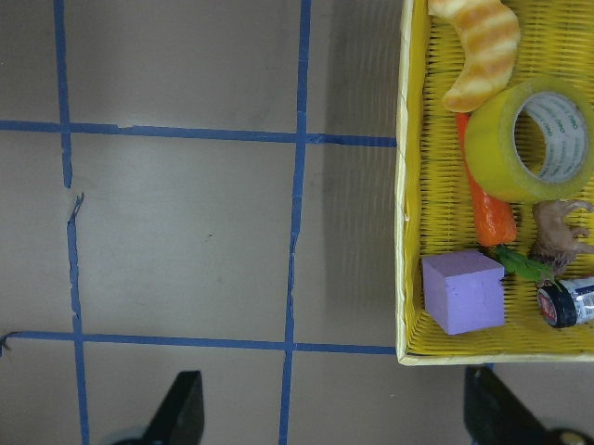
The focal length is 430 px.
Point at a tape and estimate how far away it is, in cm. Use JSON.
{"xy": [555, 106], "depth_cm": 39.5}
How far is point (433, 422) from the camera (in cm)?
52.1
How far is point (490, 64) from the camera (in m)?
0.39
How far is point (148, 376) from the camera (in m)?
0.51
